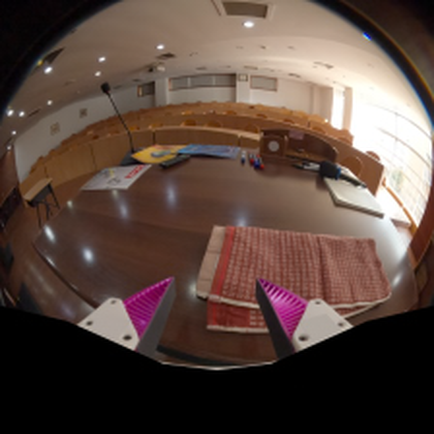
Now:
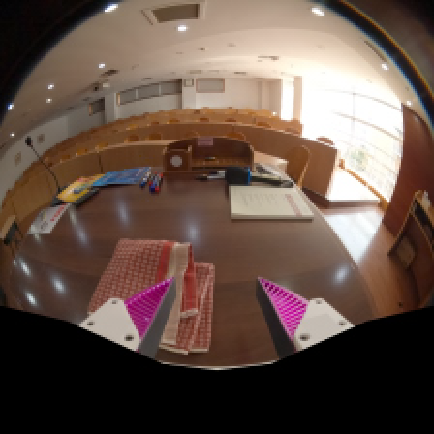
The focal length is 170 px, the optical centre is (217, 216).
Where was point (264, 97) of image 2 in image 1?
[316, 103]
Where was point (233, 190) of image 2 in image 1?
[329, 182]
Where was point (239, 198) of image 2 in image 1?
[337, 188]
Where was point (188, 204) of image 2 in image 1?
[298, 185]
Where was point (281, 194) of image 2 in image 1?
[362, 193]
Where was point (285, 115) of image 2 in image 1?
[336, 123]
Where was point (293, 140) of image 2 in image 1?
[347, 149]
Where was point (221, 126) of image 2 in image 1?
[280, 125]
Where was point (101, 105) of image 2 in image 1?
[152, 88]
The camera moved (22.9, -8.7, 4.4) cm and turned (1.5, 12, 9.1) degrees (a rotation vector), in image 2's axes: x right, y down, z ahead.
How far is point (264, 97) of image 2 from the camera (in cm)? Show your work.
Same point in image 1: (316, 103)
Lens distortion: too large to triangulate
Depth ≈ 561.9 cm
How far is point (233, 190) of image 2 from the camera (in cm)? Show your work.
Same point in image 1: (329, 182)
Lens distortion: too large to triangulate
Depth ≈ 57.0 cm
